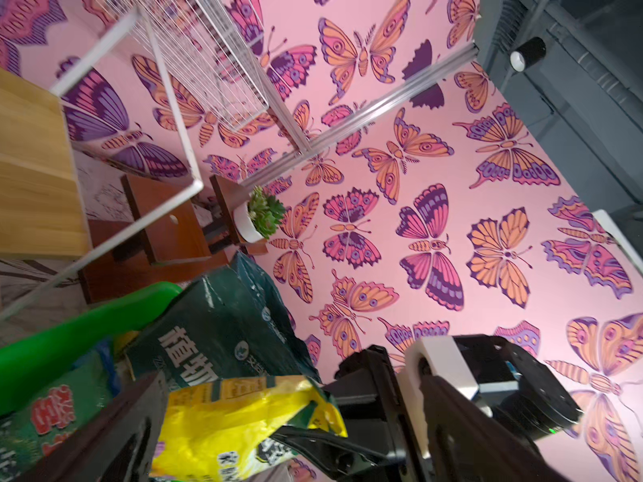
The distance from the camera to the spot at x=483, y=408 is 16.6 centimeters.
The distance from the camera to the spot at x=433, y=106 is 81.2 centimeters.
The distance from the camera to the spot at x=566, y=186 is 70.6 centimeters.
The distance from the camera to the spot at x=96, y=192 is 52.0 centimeters.
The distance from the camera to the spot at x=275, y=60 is 59.9 centimeters.
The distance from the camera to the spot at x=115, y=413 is 6.6 centimeters.
